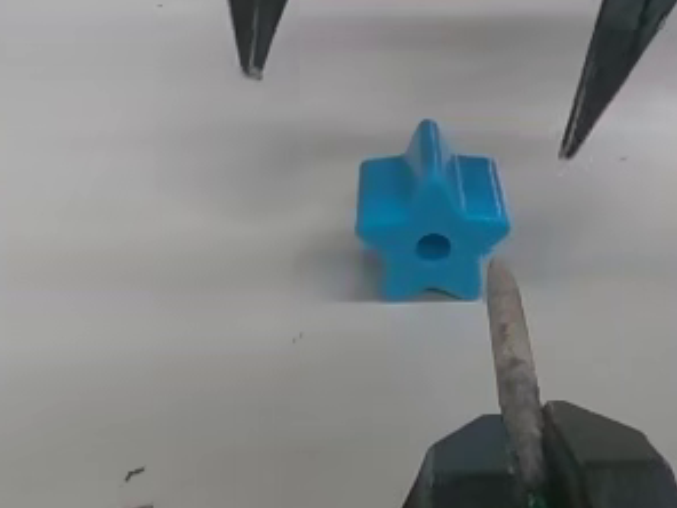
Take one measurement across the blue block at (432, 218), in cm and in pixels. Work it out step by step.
Real span ~ 3.9 cm
Edges: (432, 122), (432, 294)
Apparent span = 294 - 122 = 172 px
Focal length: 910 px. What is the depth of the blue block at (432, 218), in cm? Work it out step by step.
Depth = focal length * real span / apparent span = 910 * 3.9 / 172 = 20.6 cm
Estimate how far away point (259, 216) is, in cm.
23.3
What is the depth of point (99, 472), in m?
0.168
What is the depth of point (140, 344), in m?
0.195
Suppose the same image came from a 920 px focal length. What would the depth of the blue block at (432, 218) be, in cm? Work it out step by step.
Depth = focal length * real span / apparent span = 920 * 3.9 / 172 = 20.9 cm
